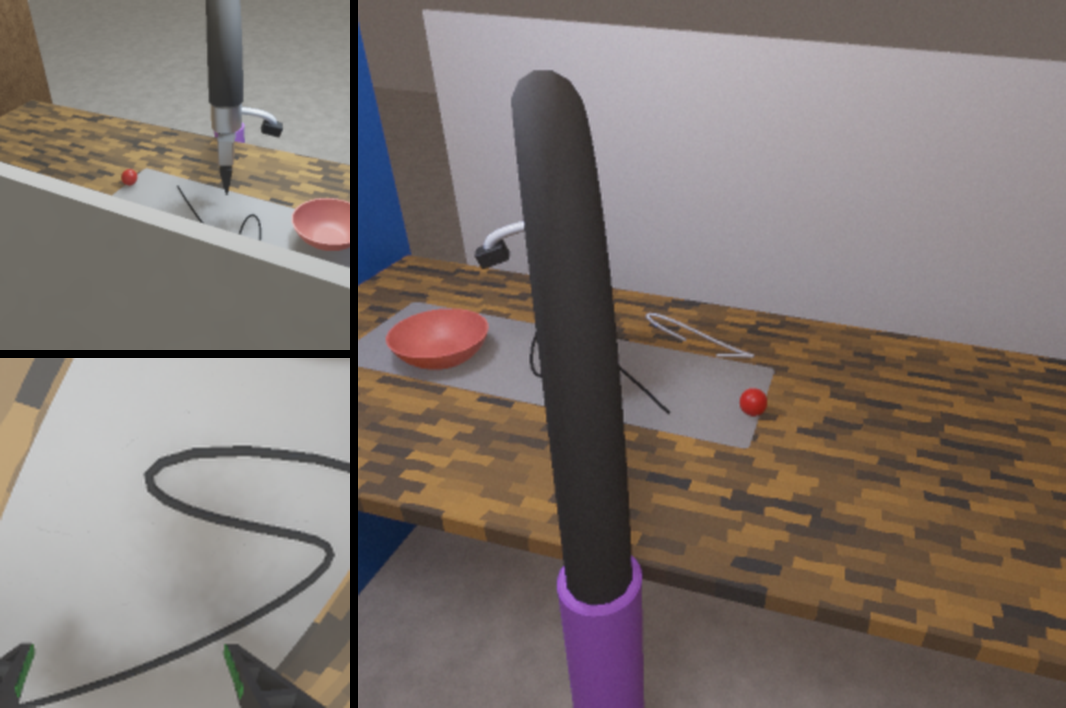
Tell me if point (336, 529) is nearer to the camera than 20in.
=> Yes.
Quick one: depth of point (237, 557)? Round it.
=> Around 9in.
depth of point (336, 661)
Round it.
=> About 11in from the camera.
